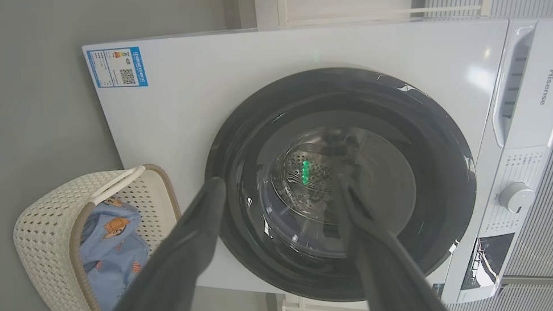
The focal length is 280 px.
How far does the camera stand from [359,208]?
89 mm

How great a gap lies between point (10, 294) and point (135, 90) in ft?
1.23

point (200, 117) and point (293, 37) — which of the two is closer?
point (293, 37)

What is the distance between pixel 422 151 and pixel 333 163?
0.17 meters

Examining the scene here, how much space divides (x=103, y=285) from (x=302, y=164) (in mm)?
419

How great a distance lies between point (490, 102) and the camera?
0.44m

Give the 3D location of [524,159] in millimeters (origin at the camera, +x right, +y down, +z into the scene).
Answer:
(441, 7, 472)

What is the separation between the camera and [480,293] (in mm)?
612

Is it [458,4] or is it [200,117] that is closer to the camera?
[200,117]

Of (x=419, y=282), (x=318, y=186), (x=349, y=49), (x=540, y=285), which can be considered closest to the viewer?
(x=419, y=282)

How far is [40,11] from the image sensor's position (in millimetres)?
457

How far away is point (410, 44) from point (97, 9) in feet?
1.99

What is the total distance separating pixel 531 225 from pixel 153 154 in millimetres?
1883

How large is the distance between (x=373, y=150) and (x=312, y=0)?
3.279 feet

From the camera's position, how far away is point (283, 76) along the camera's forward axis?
1.537 feet

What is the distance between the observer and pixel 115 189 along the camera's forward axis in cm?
42.0

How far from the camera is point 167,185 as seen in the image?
1.896ft

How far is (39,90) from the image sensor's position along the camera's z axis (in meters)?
0.46

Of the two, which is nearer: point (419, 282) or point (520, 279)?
point (419, 282)

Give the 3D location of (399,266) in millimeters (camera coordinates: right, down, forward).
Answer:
(30, 27, 68)

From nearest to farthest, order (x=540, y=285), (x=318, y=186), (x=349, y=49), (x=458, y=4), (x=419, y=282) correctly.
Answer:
(x=419, y=282) < (x=349, y=49) < (x=318, y=186) < (x=458, y=4) < (x=540, y=285)

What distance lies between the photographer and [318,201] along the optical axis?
62.7cm

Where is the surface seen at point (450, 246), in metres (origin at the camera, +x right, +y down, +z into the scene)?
(0.324, 0.172, 0.509)
